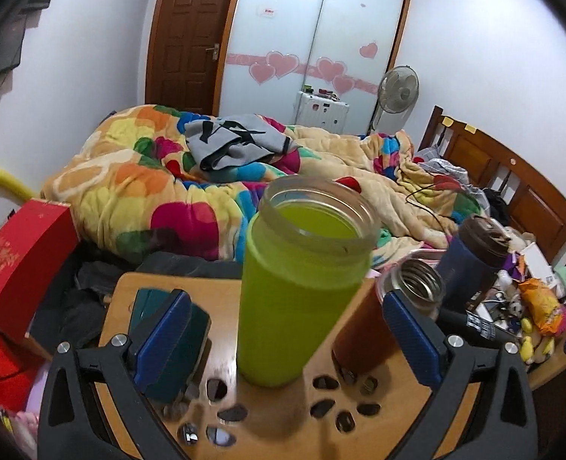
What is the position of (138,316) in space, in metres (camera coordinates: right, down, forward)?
(-0.114, 0.068, 0.147)

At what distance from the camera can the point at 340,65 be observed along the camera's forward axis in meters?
1.655

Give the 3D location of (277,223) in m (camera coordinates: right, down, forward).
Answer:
(-0.002, -0.002, 0.084)

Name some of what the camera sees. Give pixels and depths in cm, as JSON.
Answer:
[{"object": "green cup", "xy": [298, 284], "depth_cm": 8.8}]

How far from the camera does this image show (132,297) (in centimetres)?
22.2

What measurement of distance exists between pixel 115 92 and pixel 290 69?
163.9 centimetres

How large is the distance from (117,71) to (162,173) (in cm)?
202.7

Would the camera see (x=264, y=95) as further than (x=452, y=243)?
Yes

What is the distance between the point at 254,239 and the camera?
0.313 feet

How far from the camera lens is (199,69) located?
6.364 ft

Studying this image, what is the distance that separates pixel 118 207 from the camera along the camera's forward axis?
1.169 ft

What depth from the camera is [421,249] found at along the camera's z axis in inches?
19.11

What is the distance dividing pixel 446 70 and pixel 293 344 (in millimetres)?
1974

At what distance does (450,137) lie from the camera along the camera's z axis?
1156mm

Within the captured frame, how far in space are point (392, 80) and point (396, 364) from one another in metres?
1.789

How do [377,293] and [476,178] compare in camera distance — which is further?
[476,178]

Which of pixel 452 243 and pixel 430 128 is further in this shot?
pixel 430 128

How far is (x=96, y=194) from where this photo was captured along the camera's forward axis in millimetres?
346
